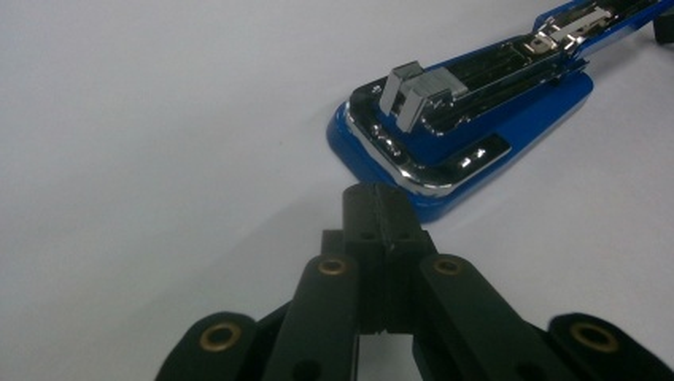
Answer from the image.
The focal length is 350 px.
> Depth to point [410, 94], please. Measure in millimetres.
104 millimetres
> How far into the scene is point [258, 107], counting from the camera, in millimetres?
142 millimetres
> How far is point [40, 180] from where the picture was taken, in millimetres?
112 millimetres
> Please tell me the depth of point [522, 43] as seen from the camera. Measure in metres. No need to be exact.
0.14 metres
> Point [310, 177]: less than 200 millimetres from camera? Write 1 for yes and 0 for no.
1
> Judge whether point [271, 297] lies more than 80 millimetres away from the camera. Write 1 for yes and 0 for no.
1
